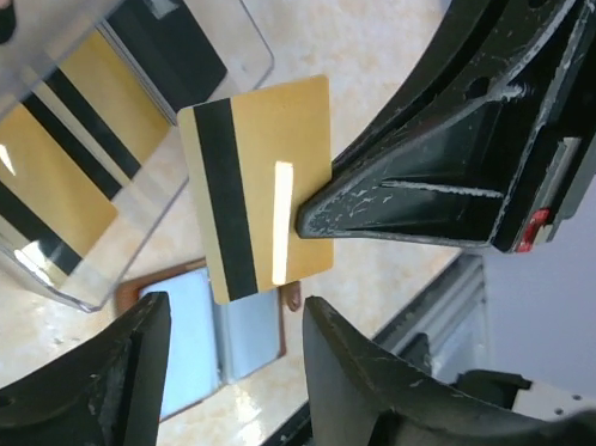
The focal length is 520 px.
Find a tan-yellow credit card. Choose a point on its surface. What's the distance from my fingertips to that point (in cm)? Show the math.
Where the fingertips would meet: at (232, 310), depth ≈ 14.9 cm
Tan-yellow credit card: at (254, 134), depth ≈ 17.9 cm
Forward = object depth - fingertip depth = 17.9 - 14.9 = 3.0 cm
Right of the fingertips ≈ 0.8 cm
Down from the fingertips ≈ -5.7 cm
Total distance = sqrt(forward^2 + right^2 + down^2) = sqrt(3.0^2 + 0.8^2 + (-5.7)^2) = 6.5 cm
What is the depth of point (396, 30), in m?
0.564
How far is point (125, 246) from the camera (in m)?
0.333
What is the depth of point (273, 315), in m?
0.426
